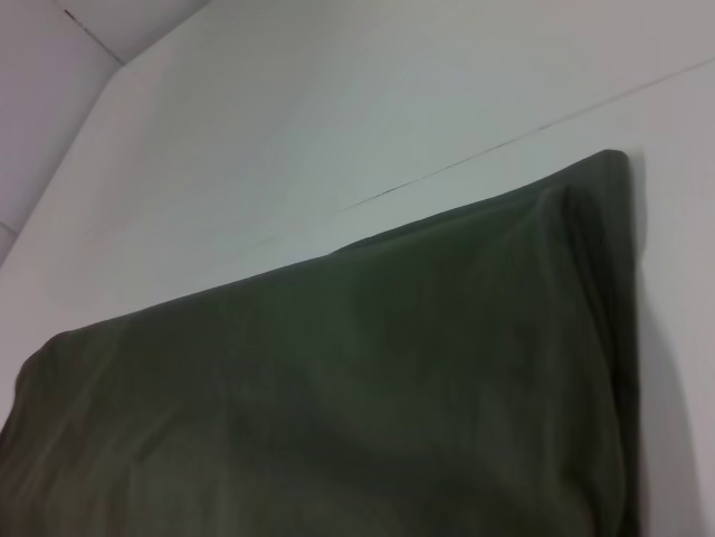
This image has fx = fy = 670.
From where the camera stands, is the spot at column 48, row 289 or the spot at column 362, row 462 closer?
The spot at column 362, row 462
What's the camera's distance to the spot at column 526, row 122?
Around 15.9 inches
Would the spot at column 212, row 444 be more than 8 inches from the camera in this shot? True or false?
True
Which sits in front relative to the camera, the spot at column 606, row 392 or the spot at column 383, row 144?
The spot at column 606, row 392
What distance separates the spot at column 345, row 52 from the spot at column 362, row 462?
Around 16.7 inches
